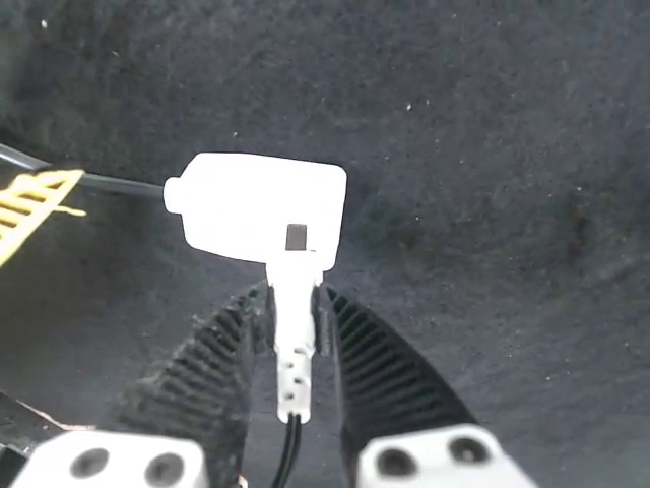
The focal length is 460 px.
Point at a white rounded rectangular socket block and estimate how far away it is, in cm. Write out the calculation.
Location: (238, 202)
Endpoints: (164, 196), (341, 219)
Apparent span = sqrt((341 - 164)**2 + (219 - 196)**2) = 178 px
Actual span ~ 5.6 cm
Distance from the camera = focal length * actual span / apparent span = 460 * 5.6 / 178 = 14.5 cm
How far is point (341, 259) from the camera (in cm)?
16.3
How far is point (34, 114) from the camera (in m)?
0.144
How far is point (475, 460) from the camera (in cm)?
7.5
